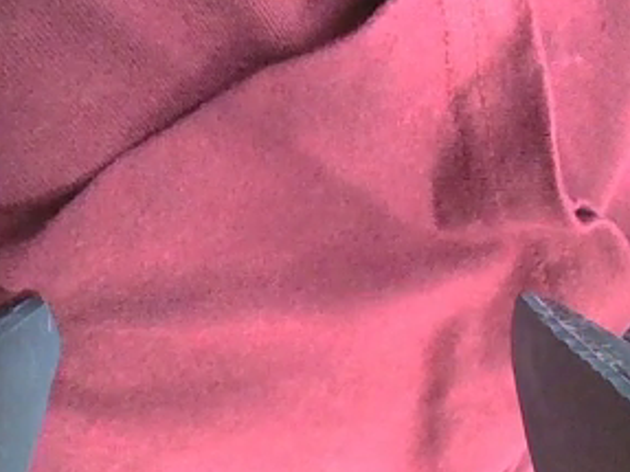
Query: what depth is the spot at (486, 55) at
Options: 0.388 metres | 0.265 metres | 0.181 metres
Result: 0.181 metres
Query: what depth is the spot at (339, 3) at
Options: 0.273 metres | 0.155 metres | 0.482 metres
Result: 0.155 metres
Query: what depth is the spot at (490, 268) at
Options: 1.562 metres | 0.420 metres | 0.218 metres | 0.810 metres
Result: 0.218 metres
Query: what depth is the spot at (38, 369) at
Options: 0.228 metres | 0.356 metres | 0.146 metres
Result: 0.146 metres
Query: what depth is the spot at (95, 141) at
Options: 0.140 metres | 0.066 metres | 0.015 metres | 0.031 metres
Result: 0.140 metres
